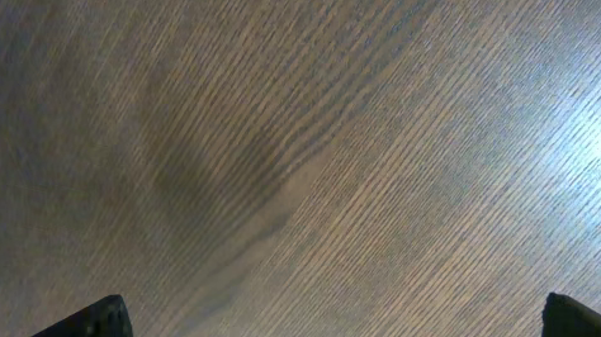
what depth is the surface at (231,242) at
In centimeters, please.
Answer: The camera is 21.4 cm from the surface at (231,242).
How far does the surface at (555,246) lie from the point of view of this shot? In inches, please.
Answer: It's about 7.5 in away.
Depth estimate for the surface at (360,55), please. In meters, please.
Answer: Looks like 0.185 m.
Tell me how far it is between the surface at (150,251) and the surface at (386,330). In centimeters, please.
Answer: 13.0 cm
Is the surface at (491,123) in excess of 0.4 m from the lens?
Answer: No.
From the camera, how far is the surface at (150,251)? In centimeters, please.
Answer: Estimated at 22.2 cm.
